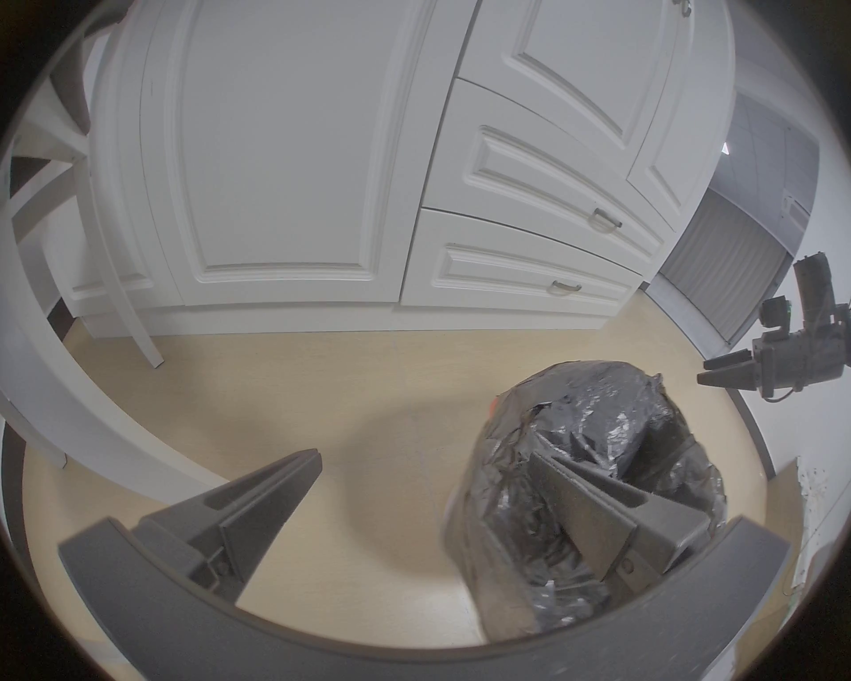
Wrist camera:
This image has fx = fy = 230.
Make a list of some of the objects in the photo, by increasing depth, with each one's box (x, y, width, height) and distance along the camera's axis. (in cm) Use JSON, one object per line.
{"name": "white cabinet", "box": [423, 81, 250, 193], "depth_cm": 26.6}
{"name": "white cabinet", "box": [402, 209, 239, 109], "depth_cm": 38.4}

